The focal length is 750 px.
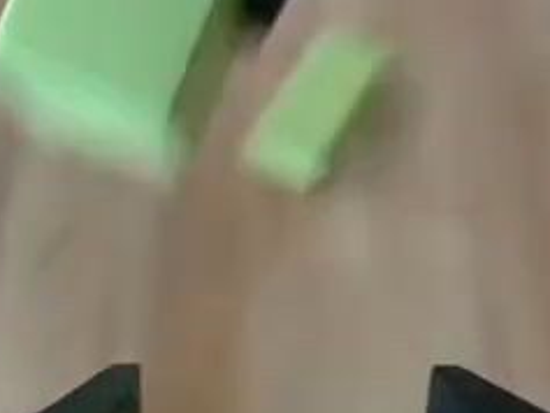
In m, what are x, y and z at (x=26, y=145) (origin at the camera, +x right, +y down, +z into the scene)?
(-0.098, -0.024, 0.295)

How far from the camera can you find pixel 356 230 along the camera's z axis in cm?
26.6

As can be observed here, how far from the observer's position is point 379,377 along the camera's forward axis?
23.3 cm

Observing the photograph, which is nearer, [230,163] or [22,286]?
[22,286]

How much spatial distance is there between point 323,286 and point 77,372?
86 millimetres

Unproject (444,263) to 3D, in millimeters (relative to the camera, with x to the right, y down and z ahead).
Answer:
(57, 20, 258)

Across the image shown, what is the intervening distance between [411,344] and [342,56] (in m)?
0.116

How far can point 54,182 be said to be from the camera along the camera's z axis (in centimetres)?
28.4

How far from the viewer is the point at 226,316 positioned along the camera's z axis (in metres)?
0.249

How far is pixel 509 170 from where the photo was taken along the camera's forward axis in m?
0.280

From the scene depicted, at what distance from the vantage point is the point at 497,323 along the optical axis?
24.5 centimetres

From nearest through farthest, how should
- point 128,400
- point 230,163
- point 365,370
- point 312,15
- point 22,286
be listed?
1. point 128,400
2. point 365,370
3. point 22,286
4. point 230,163
5. point 312,15

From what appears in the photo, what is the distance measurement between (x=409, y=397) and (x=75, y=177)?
147 mm

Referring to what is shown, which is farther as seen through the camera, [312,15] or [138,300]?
[312,15]

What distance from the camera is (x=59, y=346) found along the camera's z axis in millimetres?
244

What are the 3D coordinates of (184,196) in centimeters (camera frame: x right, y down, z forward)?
(-3.4, -0.3, 27.8)

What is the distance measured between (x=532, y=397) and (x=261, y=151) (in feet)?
0.419

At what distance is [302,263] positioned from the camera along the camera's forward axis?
258 mm

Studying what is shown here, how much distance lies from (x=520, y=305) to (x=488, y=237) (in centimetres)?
2.7

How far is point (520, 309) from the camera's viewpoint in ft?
0.813

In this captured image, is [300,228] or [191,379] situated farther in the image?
[300,228]

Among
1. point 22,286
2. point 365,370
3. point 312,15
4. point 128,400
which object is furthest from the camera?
point 312,15

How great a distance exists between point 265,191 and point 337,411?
0.088 metres
